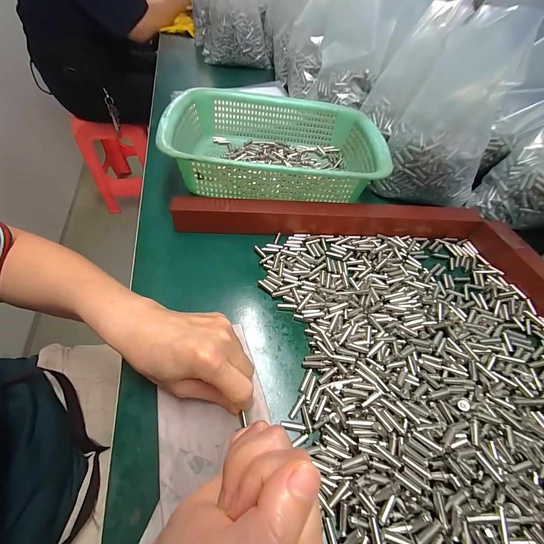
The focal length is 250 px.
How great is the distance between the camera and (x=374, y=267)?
30.6cm

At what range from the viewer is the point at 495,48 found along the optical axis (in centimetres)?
28.3

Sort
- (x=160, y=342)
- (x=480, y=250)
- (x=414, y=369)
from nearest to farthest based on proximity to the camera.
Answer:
(x=160, y=342) < (x=414, y=369) < (x=480, y=250)

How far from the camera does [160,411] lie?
0.680ft

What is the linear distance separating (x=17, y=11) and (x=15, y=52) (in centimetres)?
13.3

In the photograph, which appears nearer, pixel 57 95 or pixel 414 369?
pixel 414 369

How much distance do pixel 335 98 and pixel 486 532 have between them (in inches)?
22.38

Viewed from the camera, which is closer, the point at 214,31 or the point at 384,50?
the point at 384,50

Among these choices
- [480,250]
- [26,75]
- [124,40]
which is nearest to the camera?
[480,250]

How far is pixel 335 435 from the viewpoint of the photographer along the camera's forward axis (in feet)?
0.648

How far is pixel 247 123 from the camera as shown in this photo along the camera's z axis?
45.1 cm

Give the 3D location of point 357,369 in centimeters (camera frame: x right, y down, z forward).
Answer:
(7.7, 8.7, 22.7)

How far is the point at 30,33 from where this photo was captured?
0.860 metres

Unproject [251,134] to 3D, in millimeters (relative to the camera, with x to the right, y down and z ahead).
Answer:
(-37, -251, 464)

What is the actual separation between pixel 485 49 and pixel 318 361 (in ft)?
1.285

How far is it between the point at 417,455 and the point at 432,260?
234mm

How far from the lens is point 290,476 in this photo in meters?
0.103

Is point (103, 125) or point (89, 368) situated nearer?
point (89, 368)

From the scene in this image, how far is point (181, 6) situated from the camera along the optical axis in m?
0.921

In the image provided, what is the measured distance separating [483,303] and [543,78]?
0.341m

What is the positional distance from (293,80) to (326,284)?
530mm

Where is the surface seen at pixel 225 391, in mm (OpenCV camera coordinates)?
(-33, 84, 178)

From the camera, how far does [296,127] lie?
0.455 meters
